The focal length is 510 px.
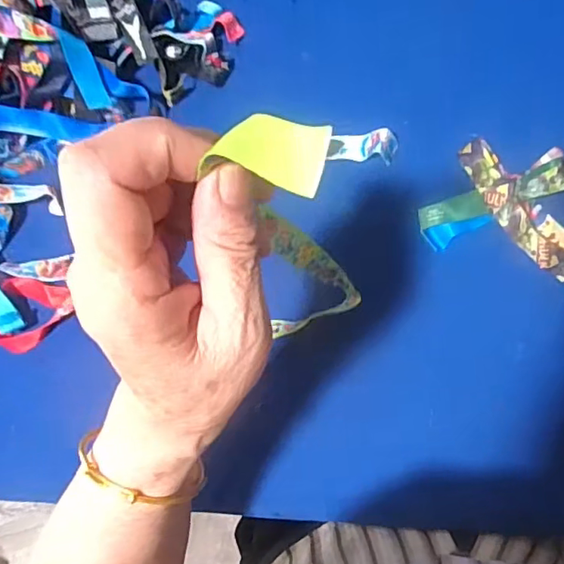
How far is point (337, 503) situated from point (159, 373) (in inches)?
10.52

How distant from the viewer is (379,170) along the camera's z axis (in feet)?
1.403

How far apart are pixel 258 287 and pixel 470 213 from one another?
246 millimetres

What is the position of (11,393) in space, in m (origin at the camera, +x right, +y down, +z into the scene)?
(-0.254, 0.114, 0.541)

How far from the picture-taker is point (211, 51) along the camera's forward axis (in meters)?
0.476

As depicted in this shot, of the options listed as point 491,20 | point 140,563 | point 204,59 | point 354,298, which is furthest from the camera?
point 491,20

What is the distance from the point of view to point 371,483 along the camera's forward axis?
1.314ft

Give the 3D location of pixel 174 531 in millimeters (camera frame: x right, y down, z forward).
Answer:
(-66, 155, 312)

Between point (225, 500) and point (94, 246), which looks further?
point (225, 500)

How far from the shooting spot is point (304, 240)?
32.4 cm

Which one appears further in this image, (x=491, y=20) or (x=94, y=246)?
(x=491, y=20)

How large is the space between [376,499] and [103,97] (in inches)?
15.46

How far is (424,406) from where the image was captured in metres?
0.400

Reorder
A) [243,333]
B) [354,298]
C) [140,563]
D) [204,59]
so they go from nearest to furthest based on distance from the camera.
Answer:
[243,333] → [140,563] → [354,298] → [204,59]

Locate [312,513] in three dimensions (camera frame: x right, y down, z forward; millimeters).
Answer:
(25, 193, 401)

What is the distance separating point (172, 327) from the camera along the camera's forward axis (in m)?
0.195

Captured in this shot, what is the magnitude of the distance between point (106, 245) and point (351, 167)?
28.9 centimetres

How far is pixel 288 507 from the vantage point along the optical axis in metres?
0.404

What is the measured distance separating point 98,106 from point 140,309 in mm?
343

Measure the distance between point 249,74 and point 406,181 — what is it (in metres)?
0.164

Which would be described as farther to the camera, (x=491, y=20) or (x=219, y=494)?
(x=491, y=20)

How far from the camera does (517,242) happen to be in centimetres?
36.7

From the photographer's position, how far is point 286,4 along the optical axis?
49.8cm
